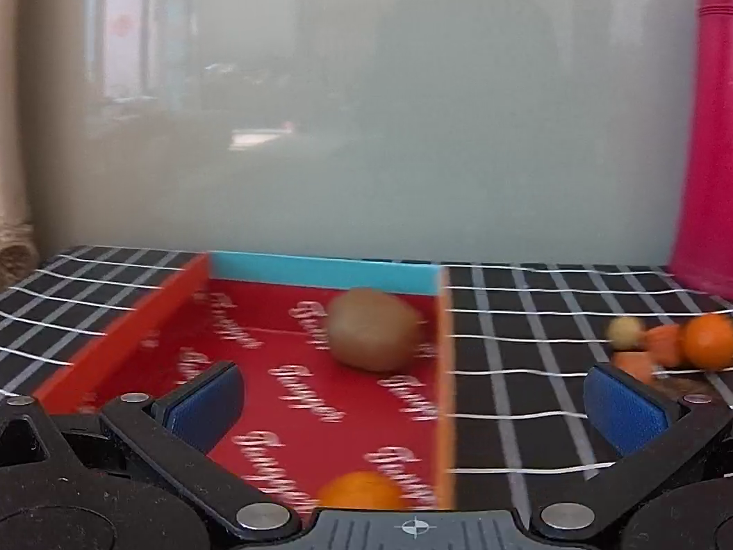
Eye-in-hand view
Rotate this image 180 degrees: would the orange @ x=363, y=491 then appear higher than the brown kiwi?
yes
If a printer prints this photo starting from its bottom edge, which of the orange @ x=363, y=491 or the brown kiwi gets printed first?
the orange
